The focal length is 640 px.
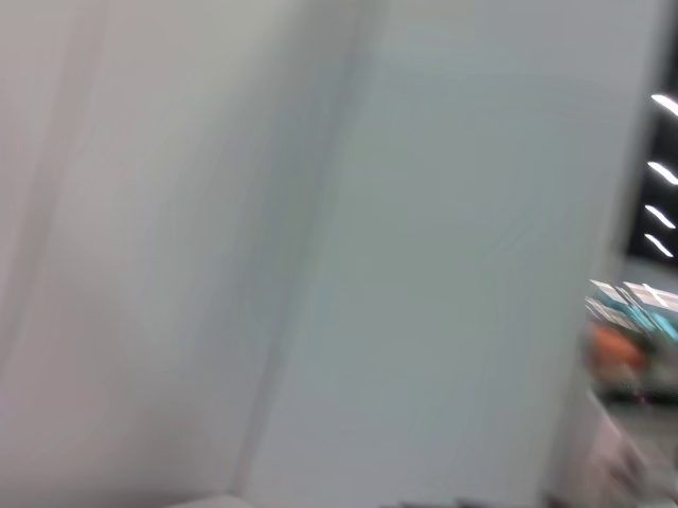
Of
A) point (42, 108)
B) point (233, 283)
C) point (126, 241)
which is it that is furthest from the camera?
point (233, 283)

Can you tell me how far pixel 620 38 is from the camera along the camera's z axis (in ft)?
2.458

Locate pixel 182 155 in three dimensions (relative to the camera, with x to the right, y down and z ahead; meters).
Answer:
(-0.148, -0.101, 0.642)

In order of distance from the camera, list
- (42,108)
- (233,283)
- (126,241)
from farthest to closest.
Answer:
(233,283) > (126,241) > (42,108)

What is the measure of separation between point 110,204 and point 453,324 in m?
0.445

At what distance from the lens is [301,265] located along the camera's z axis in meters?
0.842

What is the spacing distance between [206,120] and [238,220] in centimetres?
12.7

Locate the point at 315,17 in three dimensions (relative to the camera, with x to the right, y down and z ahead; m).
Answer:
(-0.020, -0.281, 0.759)

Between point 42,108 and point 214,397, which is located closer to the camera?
point 42,108

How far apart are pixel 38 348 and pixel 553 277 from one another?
0.569m

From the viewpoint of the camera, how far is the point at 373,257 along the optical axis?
2.690 feet

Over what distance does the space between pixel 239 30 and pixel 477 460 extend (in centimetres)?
56.4

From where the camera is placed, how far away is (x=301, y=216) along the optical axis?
823mm

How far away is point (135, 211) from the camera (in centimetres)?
61.1

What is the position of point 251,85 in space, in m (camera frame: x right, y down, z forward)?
(-0.087, -0.186, 0.699)

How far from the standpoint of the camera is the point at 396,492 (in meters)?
0.818

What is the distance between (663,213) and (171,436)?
2911 millimetres

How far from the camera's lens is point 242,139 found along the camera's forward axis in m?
0.708

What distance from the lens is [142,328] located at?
65.6 cm

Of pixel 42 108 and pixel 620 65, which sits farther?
pixel 620 65

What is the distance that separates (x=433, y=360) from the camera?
0.824 m

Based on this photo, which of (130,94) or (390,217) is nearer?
(130,94)

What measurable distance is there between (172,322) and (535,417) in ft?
1.428
